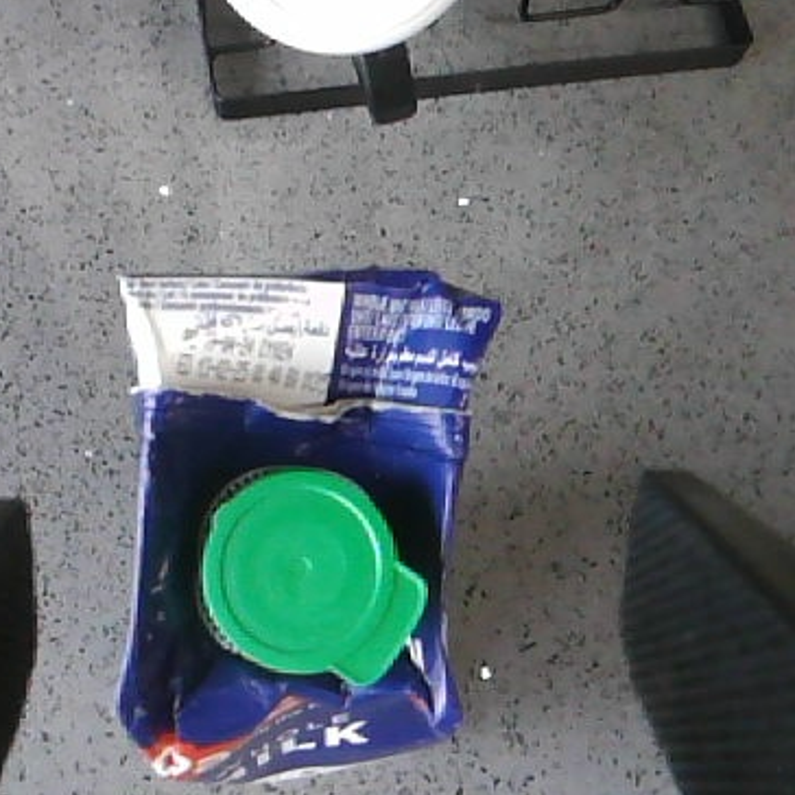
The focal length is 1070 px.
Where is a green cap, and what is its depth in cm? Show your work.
Pixel: (306, 584)
Edge pixels: (204, 555), (424, 591)
Apparent size = √((424 − 204)² + (591 − 555)²) = 223 px
Physical size ≈ 3.6 cm
Depth = focal length × physical size ÷ apparent size = 1070 × 3.6 ÷ 223 = 17.3 cm
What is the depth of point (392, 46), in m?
0.343
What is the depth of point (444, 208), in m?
0.430
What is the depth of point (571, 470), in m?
0.388
